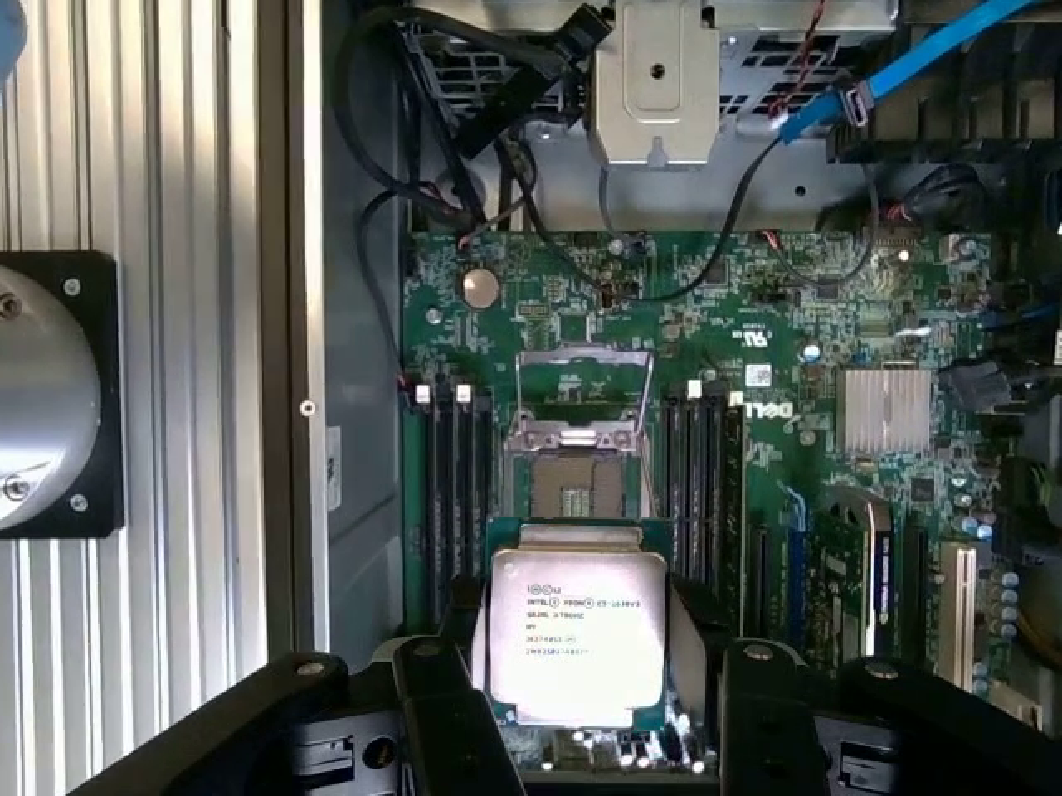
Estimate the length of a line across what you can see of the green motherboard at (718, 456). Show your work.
True size ≈ 31.0 cm
Edge pixels: (404, 456), (993, 456)
Apparent size = 993 - 404 = 589 px
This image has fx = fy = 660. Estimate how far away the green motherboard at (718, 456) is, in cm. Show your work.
Depth = focal length * true size / apparent size = 660 * 31.0 / 589 = 34.7 cm
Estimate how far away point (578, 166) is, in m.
0.35
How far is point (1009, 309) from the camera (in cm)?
32.9
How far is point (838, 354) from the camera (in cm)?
34.0
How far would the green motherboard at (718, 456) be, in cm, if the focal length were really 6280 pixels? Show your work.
Depth = focal length * true size / apparent size = 6280 * 31.0 / 589 = 330.5 cm
